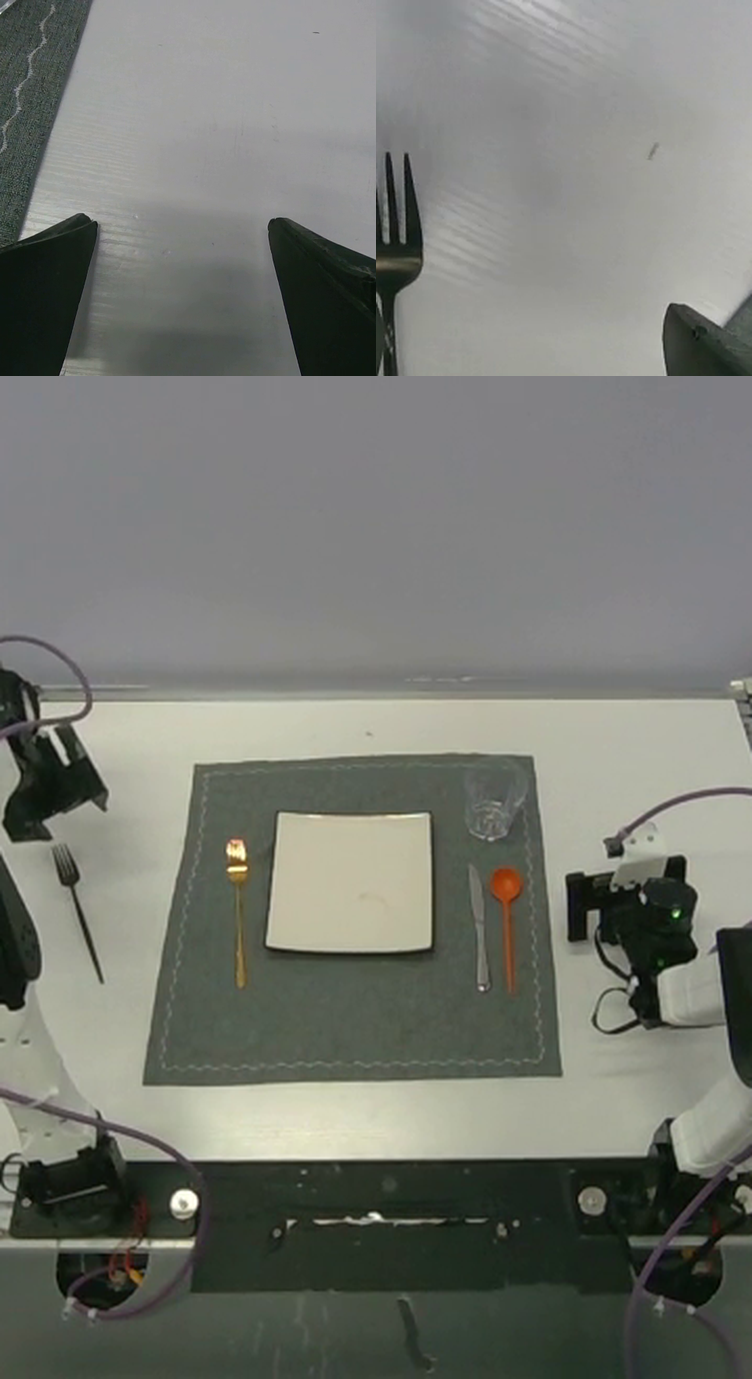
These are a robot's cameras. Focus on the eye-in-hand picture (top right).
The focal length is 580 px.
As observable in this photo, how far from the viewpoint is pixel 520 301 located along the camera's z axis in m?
0.23

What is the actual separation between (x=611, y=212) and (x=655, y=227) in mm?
20

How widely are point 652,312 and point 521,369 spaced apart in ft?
0.20

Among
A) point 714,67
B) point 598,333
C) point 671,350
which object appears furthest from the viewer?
point 598,333

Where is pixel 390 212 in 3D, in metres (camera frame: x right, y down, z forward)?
(-0.063, 0.009, 0.206)

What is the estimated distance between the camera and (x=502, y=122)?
0.21 meters

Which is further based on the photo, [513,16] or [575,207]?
[575,207]

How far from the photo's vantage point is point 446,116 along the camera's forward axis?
0.668 ft

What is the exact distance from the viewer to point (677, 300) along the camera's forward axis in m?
0.25

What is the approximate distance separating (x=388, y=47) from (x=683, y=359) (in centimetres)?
13.6

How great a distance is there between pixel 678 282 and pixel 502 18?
0.13m

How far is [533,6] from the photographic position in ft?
0.65

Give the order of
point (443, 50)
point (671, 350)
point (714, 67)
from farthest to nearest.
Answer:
1. point (714, 67)
2. point (443, 50)
3. point (671, 350)

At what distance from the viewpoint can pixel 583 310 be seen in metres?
0.24

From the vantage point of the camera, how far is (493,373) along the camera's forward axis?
0.796ft

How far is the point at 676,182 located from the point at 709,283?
5.0 cm

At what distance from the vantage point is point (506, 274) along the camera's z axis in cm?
22.8

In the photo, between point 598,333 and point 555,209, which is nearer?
point 555,209

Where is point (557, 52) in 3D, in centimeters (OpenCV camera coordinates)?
(-0.3, -4.6, 20.4)

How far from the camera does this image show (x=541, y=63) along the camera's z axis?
0.670ft

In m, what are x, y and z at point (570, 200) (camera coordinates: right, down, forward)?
(0.002, 0.005, 0.223)

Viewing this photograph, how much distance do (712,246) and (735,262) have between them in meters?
0.01

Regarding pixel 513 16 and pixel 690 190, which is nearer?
pixel 513 16
